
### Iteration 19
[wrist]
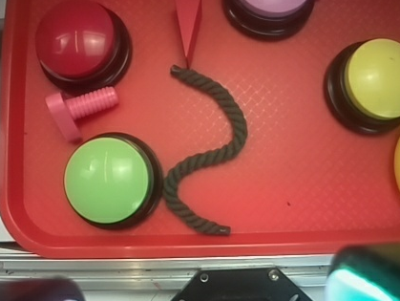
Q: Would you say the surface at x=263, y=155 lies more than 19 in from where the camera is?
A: No
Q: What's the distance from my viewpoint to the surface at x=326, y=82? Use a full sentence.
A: The surface at x=326, y=82 lies at roughly 11.4 in from the camera.
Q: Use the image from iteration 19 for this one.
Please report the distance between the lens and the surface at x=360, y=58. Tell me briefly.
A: The surface at x=360, y=58 sits 10.4 in from the camera.
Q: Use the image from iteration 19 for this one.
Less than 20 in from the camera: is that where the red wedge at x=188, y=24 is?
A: Yes

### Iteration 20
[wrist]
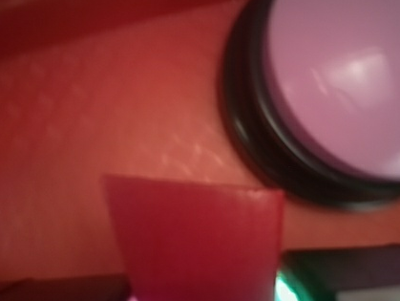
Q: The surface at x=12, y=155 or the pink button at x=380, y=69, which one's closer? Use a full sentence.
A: In the depth comparison of the pink button at x=380, y=69 and the surface at x=12, y=155, the closer one is the pink button at x=380, y=69.
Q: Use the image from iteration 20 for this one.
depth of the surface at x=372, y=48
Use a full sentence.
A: The image puts the surface at x=372, y=48 at a depth of 3.2 in.
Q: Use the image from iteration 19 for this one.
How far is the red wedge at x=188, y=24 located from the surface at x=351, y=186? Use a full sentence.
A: The direct distance between the red wedge at x=188, y=24 and the surface at x=351, y=186 works out to 8.1 in.
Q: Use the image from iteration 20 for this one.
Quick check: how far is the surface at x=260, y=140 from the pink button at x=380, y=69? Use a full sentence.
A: The segment joining the surface at x=260, y=140 and the pink button at x=380, y=69 has a length of 1.5 in.
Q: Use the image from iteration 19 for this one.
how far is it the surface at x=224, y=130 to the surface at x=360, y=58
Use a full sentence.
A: Measured point to point, the surface at x=224, y=130 and the surface at x=360, y=58 are 5.1 in apart.
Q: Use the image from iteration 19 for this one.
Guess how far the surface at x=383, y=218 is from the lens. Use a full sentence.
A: Along the camera's viewing axis, the surface at x=383, y=218 is 10.9 in out.
